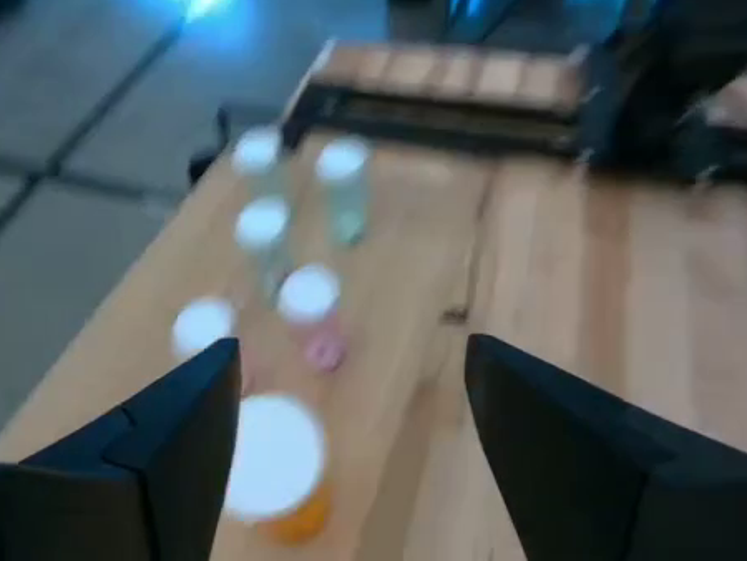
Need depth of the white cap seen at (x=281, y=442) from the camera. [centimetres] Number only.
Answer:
20.3
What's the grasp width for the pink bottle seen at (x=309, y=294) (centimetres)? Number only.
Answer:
2.3
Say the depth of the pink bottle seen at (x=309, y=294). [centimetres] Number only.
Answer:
25.0
